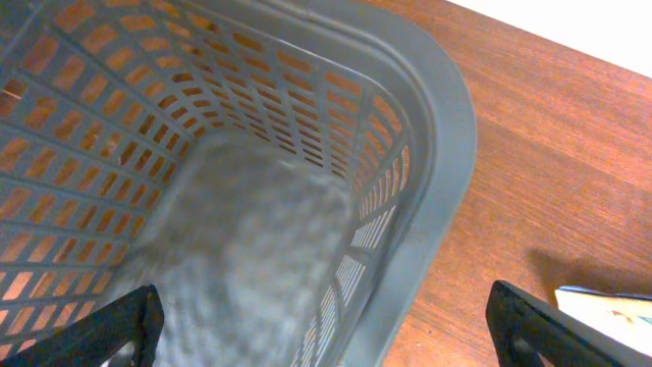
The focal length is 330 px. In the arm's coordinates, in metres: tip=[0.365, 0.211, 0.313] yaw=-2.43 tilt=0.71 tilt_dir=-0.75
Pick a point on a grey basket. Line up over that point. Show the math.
Grey basket: at (438, 121)
Spot straight below the gripper: (348, 275)
Gap right in the picture: about 0.046 m
Gap up in the picture: about 0.073 m
Picture right, in the arm's axes = (cos(yaw), sin(yaw)) = (cos(-2.43), sin(-2.43)) = (-0.757, -0.653)
Picture up, in the arm's axes = (-sin(yaw), cos(yaw)) = (0.653, -0.757)
Move = gap right * picture right + gap up * picture up = 0.046 * (-0.757, -0.653) + 0.073 * (0.653, -0.757) = (0.013, -0.085) m
New position = tip + move = (0.365, 0.211) + (0.013, -0.085) = (0.378, 0.126) m
Distance to move = sqrt(0.013^2 + (-0.085)^2) = 0.086 m
Lined up before the move (within 0.02 m)? 0.086 >= 0.02, so no
